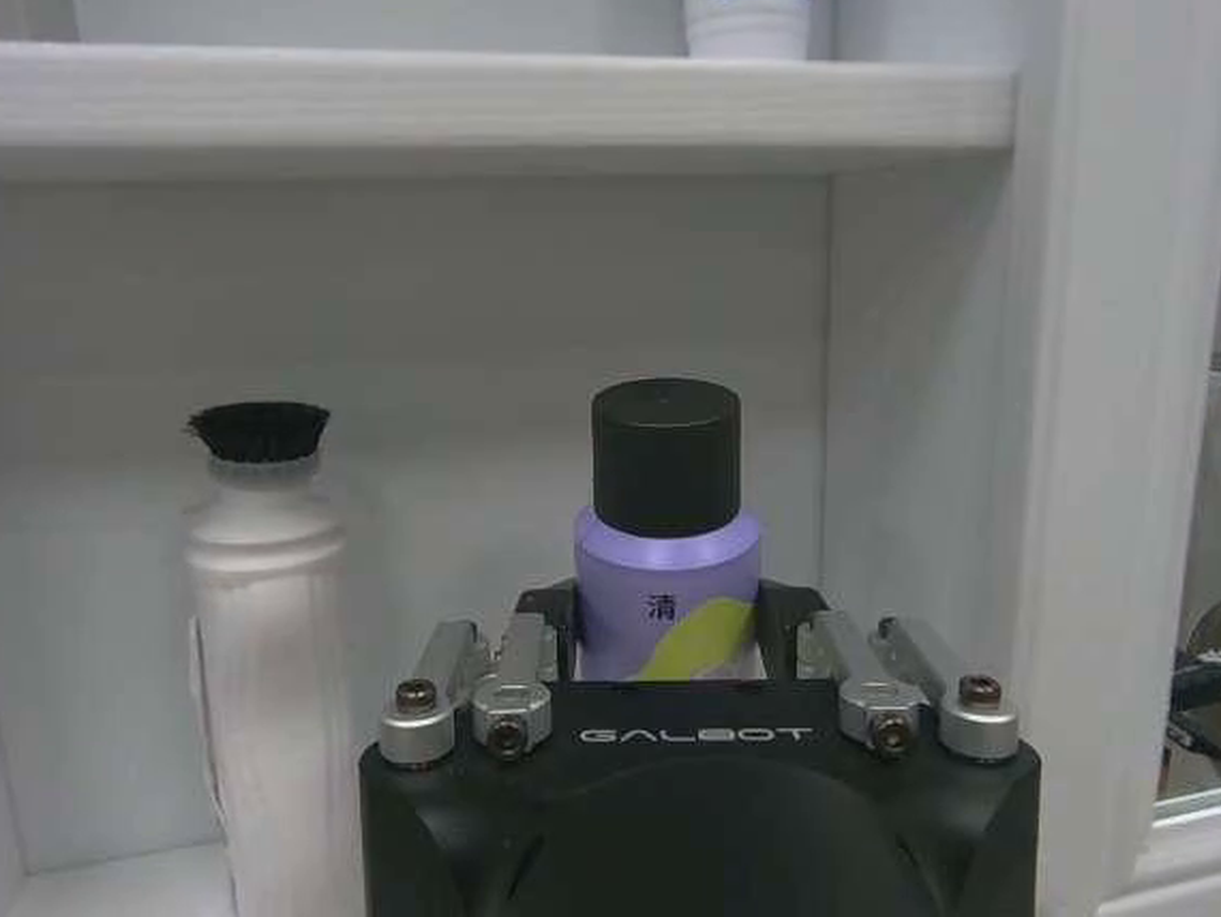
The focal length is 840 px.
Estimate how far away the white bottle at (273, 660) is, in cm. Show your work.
Actual size ≈ 3.4 cm
Endpoints: (201, 664), (344, 657)
Size in pixels = sqrt((344 - 201)^2 + (664 - 657)^2) = 143 px
Distance = focal length * actual size / size in pixels = 840 * 3.4 / 143 = 20.0 cm
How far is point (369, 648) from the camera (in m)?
0.271
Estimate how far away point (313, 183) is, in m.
0.238
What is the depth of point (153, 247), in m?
0.232
